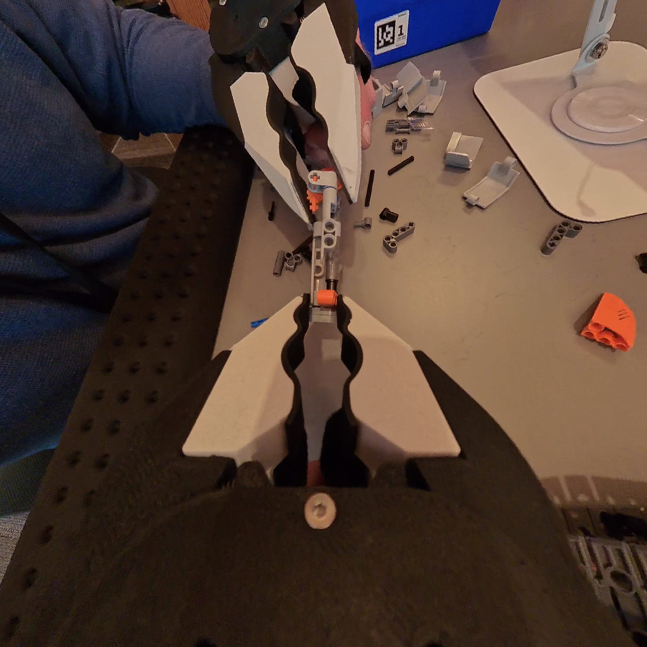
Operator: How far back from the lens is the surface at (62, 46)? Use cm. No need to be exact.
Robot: 26cm
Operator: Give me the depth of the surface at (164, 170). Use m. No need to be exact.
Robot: 0.58m
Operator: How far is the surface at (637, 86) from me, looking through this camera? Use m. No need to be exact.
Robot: 0.25m
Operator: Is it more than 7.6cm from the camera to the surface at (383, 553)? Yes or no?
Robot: no
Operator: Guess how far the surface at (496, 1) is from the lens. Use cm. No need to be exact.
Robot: 32cm
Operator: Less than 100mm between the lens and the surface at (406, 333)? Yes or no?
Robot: no
